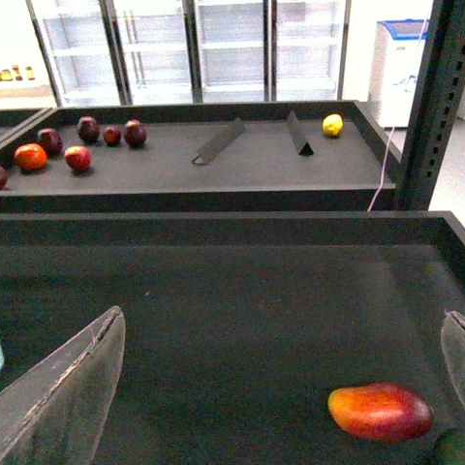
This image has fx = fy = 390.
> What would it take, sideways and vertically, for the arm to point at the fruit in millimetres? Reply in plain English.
Just 146 mm to the right and 343 mm down.
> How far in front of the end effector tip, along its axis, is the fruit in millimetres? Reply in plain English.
About 220 mm, forward only.
